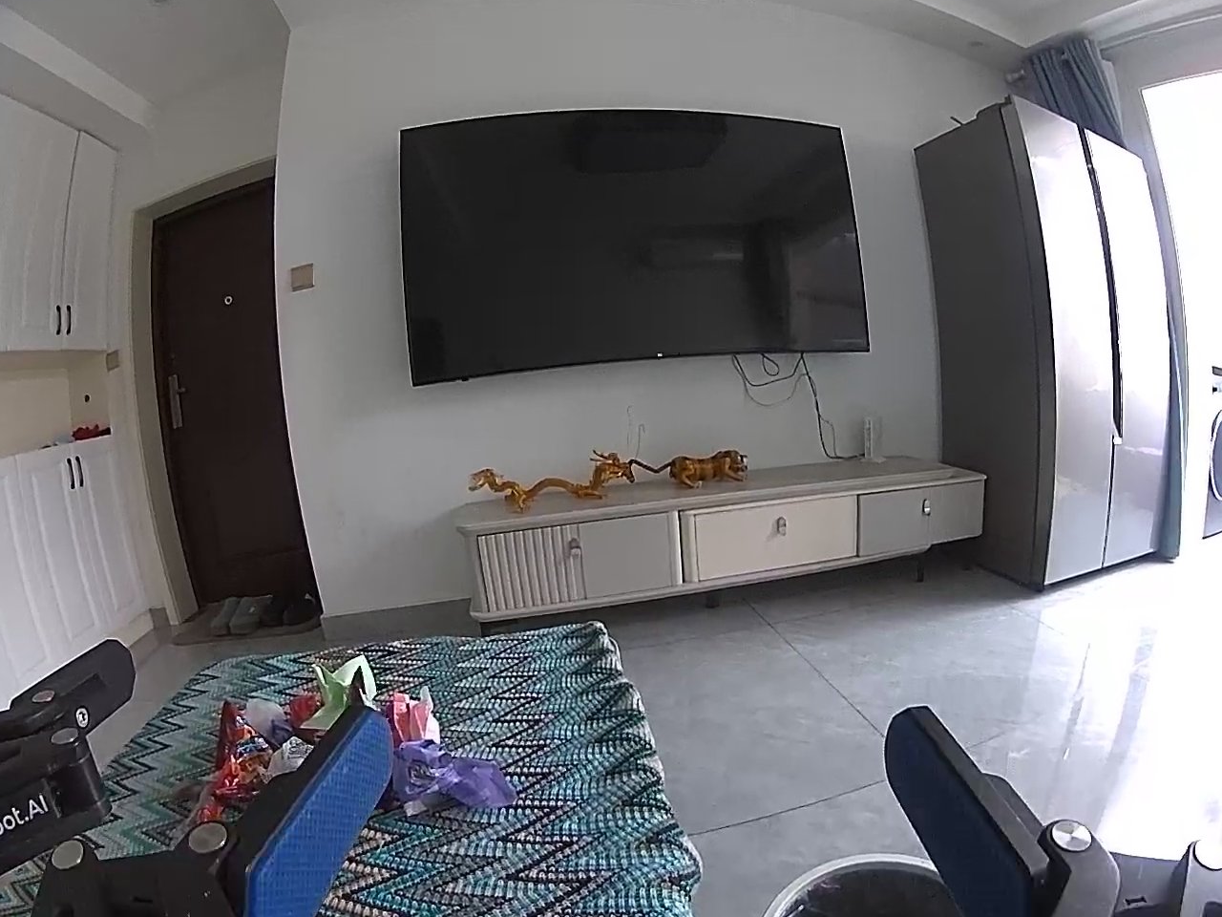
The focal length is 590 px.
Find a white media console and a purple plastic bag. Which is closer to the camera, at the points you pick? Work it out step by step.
White media console: pixel (651, 540), depth ~ 171.5 cm
Purple plastic bag: pixel (429, 773), depth ~ 38.0 cm
Depths: 38.0 < 171.5
Closer to the camera: purple plastic bag
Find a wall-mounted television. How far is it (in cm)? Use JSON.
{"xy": [556, 238], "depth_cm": 164.9}
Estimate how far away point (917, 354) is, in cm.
205.4
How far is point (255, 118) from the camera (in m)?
1.611
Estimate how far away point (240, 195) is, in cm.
186.2
